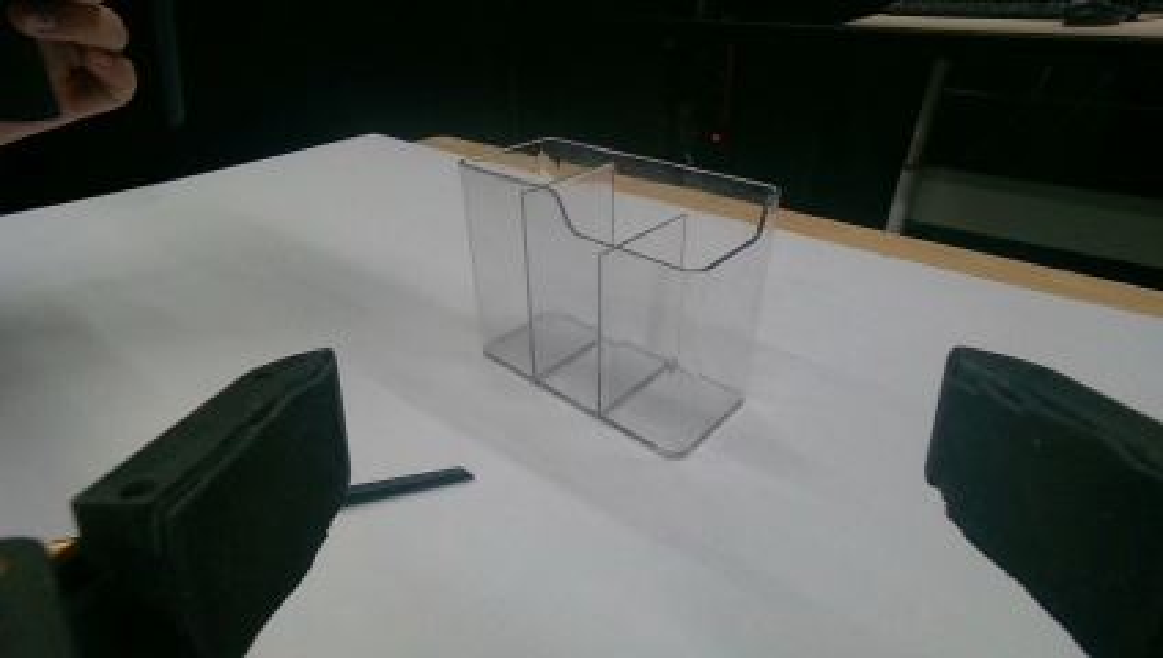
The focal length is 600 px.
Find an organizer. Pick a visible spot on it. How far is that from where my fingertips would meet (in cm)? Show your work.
Where the fingertips would meet: pixel (627, 363), depth ≈ 11.2 cm
Organizer: pixel (659, 360), depth ≈ 22.7 cm
Ahead = object depth - fingertip depth = 22.7 - 11.2 = 11.5 cm
Right of the fingertips ≈ 2.1 cm
Down from the fingertips ≈ 0.6 cm
Straight-line distance = √(ahead² + right² + down²) = √(11.5² + 2.1² + 0.6²) = 11.7 cm
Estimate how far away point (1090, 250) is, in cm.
141.7
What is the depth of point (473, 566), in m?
0.202
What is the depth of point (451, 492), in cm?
23.2
